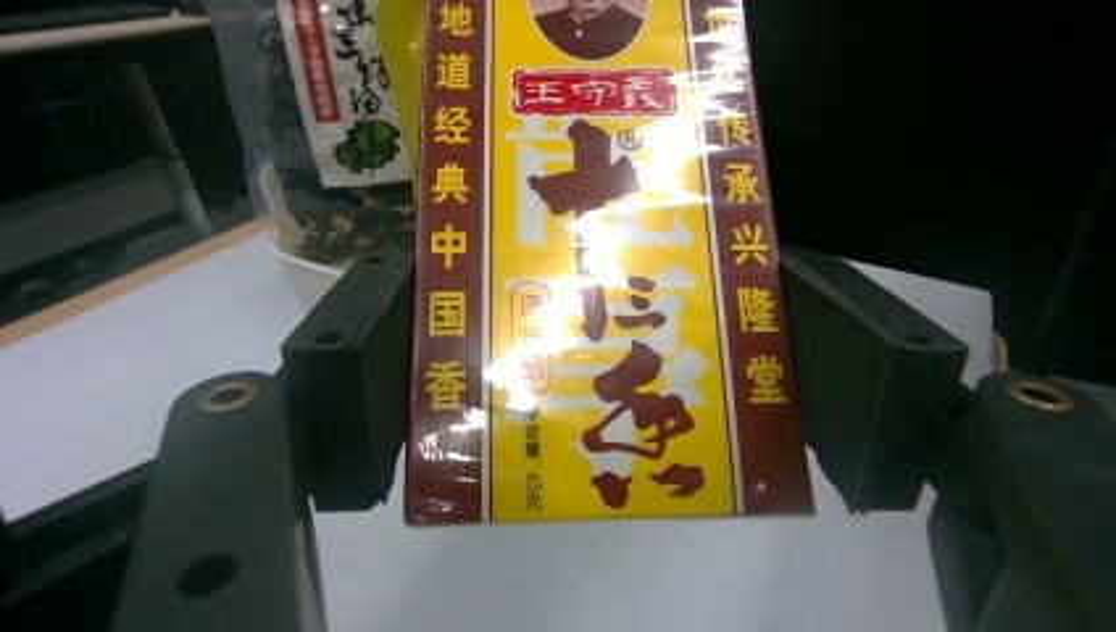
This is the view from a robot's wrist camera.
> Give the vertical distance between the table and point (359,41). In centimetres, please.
15.7 centimeters
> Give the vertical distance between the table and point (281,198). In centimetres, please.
7.9 centimeters
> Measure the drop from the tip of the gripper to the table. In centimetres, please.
13.9 centimeters
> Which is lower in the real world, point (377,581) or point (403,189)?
Point (377,581)
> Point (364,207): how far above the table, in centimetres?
7.3 centimeters
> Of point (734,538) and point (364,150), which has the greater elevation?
Point (364,150)
